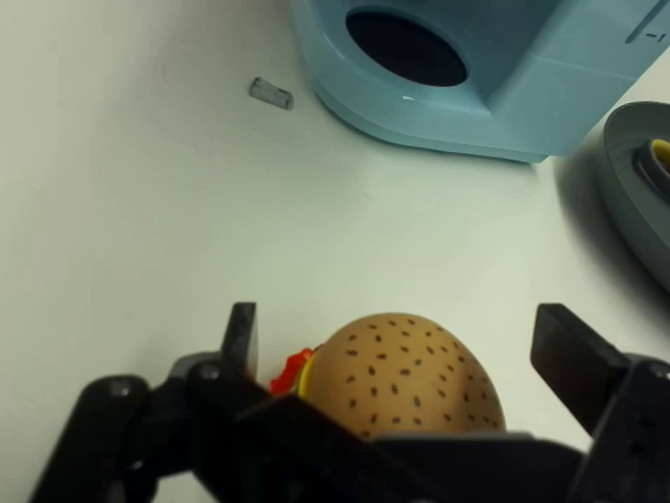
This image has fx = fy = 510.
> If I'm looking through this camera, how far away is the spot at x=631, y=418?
96 millimeters
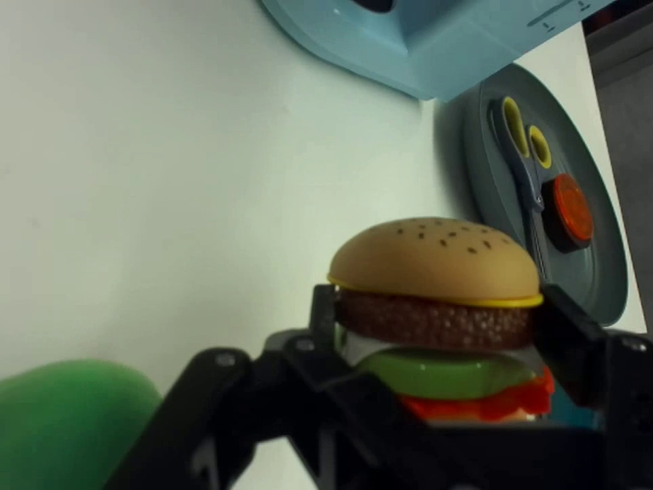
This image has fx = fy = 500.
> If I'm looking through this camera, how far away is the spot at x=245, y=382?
112 millimeters
